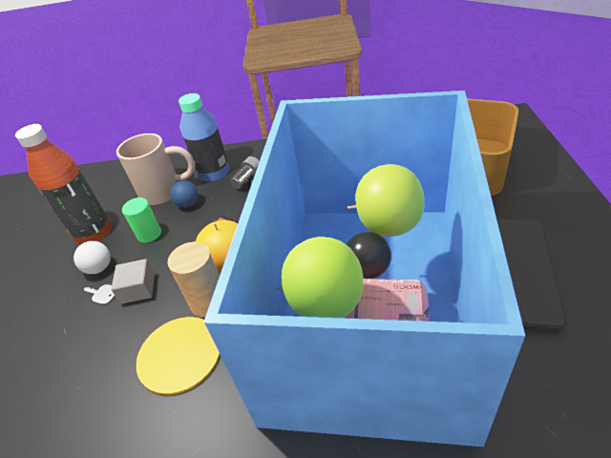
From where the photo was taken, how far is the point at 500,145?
2.199 ft

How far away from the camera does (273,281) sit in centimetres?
44.8

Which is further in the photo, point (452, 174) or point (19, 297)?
point (19, 297)

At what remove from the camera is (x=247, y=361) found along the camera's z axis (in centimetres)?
32.8

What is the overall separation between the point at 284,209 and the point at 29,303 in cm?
35.5

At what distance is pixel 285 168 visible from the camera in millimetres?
501

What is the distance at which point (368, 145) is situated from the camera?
1.730ft

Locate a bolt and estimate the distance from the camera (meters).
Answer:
[245, 172], 0.673 meters

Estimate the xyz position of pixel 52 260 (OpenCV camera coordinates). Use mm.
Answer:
(-351, 43, 621)

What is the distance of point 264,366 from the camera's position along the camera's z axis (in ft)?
1.083

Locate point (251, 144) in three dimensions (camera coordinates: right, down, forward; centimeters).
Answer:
(-9.3, -14.6, 77.0)

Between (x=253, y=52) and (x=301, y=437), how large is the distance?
1.576m

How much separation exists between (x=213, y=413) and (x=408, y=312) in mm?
212

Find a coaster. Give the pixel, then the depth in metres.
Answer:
(177, 357), 0.476 metres

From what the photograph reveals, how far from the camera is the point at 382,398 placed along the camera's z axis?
1.116ft

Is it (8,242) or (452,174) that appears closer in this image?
(452,174)

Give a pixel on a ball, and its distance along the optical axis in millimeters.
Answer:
(370, 253), 418 millimeters

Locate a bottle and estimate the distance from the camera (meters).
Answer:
(202, 139), 0.656 meters

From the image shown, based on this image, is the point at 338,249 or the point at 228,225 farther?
the point at 228,225

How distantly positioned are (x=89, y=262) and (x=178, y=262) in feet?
0.537

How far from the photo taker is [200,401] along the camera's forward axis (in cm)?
44.1
